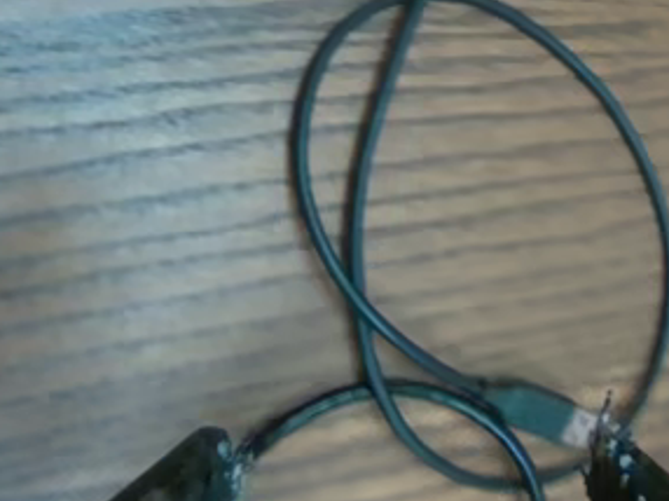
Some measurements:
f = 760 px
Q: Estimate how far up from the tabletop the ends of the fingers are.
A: 11.1 cm
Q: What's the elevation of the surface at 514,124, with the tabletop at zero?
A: 0.0 cm
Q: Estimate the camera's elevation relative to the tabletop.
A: 19.6 cm
